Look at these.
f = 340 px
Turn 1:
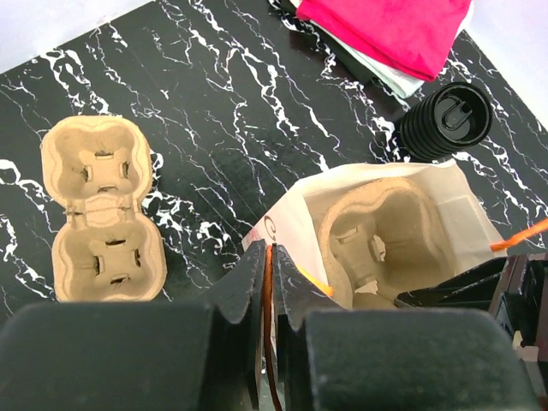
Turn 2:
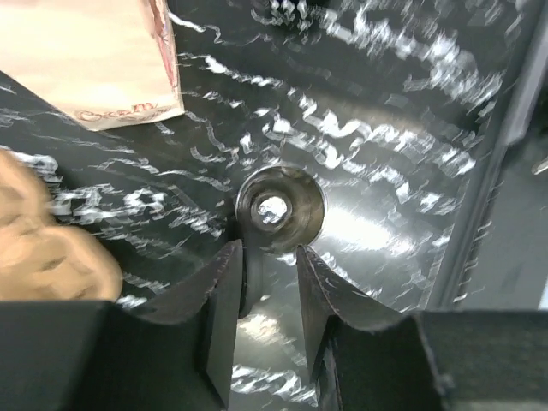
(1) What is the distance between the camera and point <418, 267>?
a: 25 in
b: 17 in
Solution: b
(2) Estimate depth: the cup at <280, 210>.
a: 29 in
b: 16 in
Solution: b
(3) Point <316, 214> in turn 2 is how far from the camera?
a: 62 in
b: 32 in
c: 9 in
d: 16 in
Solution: d
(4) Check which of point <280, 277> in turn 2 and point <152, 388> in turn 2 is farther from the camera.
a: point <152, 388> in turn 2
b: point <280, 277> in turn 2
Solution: b
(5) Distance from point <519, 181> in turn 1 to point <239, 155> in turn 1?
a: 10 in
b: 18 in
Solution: b
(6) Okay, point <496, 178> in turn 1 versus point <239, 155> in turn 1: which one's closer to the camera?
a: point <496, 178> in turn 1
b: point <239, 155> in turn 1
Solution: b
